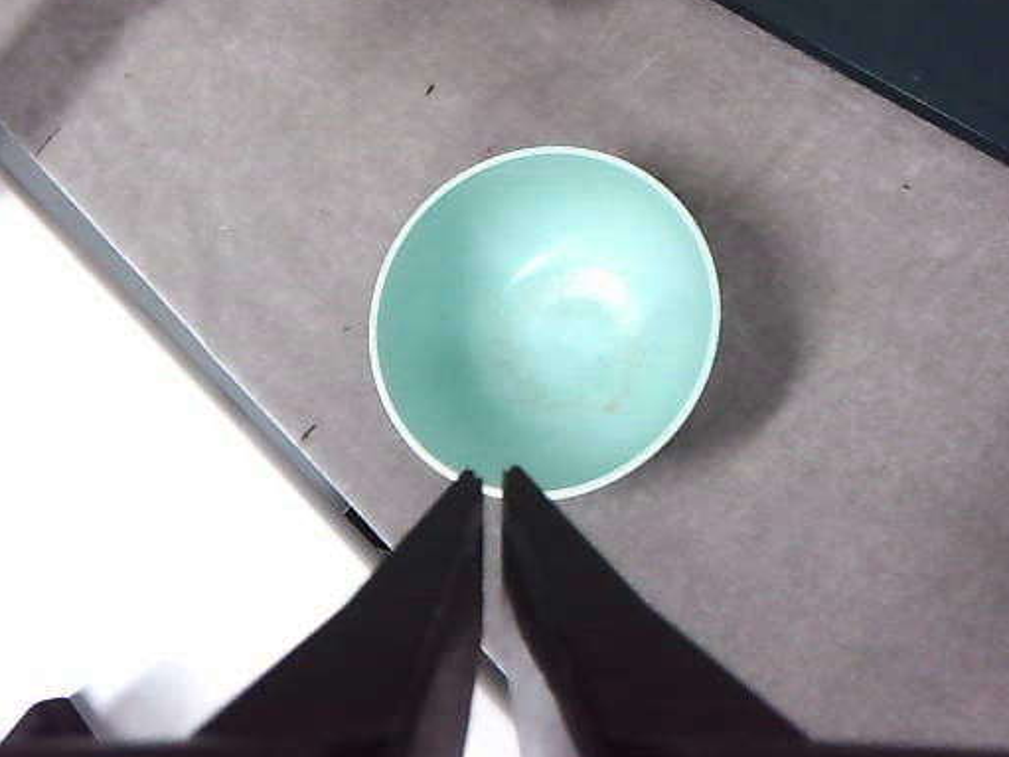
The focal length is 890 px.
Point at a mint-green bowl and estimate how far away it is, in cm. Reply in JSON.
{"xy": [543, 307], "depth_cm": 35.2}
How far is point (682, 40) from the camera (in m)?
0.365
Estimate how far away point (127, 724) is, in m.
0.360
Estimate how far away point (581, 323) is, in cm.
34.5
